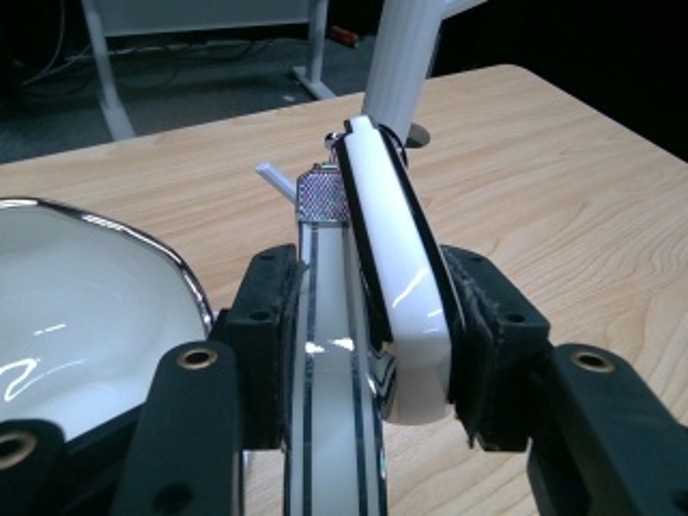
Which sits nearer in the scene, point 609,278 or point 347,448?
point 347,448

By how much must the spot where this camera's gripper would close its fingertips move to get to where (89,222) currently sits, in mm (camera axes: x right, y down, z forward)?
(-112, -22, 78)

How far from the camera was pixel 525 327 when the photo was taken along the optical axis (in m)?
0.074

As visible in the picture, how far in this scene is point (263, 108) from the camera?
1.647 meters

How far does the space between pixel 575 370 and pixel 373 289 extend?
33mm

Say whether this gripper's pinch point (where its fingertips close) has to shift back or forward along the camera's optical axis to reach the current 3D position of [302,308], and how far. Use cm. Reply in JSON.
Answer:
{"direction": "back", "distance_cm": 2.0}

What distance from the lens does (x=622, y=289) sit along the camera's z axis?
0.348m

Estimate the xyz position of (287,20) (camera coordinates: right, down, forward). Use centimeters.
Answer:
(-20.4, -84.5, 163.8)

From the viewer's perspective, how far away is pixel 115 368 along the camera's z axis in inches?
8.81

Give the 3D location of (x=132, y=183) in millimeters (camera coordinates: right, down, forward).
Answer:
(-163, -57, 347)

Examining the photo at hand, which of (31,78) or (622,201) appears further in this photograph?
(31,78)

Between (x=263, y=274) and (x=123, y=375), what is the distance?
173mm

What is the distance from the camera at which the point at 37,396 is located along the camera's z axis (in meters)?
0.206

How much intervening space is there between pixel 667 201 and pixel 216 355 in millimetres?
488

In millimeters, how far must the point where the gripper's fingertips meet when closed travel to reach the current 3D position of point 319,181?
30

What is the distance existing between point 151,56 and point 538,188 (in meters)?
1.818

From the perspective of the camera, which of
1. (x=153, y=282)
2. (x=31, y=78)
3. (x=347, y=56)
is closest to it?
(x=153, y=282)

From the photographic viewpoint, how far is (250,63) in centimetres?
187.6

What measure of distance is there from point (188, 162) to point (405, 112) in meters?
0.259

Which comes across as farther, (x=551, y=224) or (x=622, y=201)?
(x=622, y=201)

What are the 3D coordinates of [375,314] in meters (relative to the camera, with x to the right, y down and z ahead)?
(0.005, 0.010, 0.082)

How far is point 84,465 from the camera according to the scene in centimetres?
6.0

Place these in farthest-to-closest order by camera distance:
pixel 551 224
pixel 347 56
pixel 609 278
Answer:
pixel 347 56, pixel 551 224, pixel 609 278

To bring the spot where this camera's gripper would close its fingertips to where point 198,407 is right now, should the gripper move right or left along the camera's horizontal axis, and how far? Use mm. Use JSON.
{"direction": "left", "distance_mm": 23}

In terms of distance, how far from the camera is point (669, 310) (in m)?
0.340

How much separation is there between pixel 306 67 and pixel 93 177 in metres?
1.549

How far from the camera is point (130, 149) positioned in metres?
0.375
